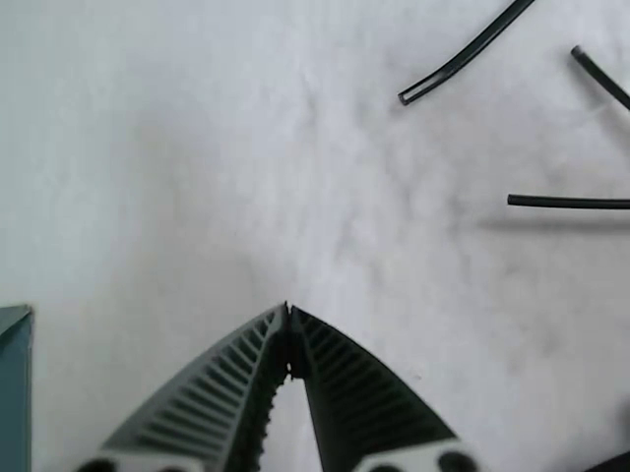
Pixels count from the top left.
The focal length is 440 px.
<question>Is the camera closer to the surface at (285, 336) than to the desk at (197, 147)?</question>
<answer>Yes.</answer>
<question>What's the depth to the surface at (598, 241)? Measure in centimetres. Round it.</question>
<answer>15 cm.</answer>
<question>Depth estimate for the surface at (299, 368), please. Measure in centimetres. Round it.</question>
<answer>11 cm.</answer>
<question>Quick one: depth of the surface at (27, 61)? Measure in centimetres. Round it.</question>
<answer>22 cm.</answer>
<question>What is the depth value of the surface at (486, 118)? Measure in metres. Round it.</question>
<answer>0.16 m.</answer>
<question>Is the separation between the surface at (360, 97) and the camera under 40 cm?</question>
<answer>Yes.</answer>
